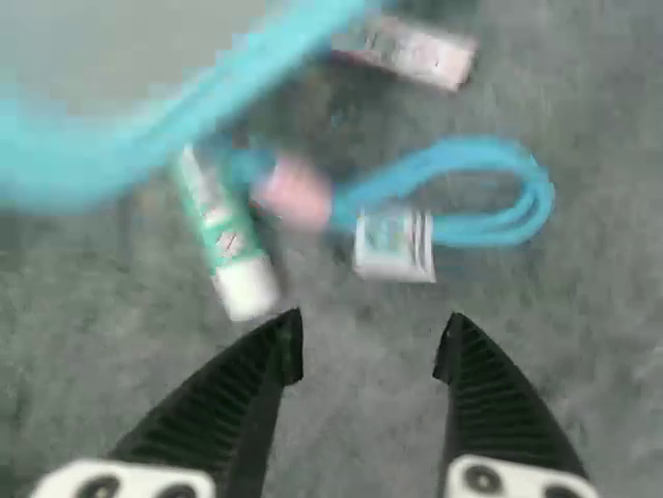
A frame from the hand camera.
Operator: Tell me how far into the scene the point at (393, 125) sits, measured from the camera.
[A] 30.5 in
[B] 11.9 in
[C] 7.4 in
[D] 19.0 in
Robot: C
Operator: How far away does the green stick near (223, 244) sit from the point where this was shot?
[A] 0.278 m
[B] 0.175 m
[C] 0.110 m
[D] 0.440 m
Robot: B
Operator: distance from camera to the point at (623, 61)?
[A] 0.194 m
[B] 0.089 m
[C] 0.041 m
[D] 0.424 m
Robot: A
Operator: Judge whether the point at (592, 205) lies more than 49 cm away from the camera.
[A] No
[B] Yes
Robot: A
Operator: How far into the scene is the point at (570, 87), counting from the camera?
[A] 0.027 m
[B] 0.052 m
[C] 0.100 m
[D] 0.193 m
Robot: D
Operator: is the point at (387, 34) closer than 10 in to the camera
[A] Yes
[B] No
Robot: A
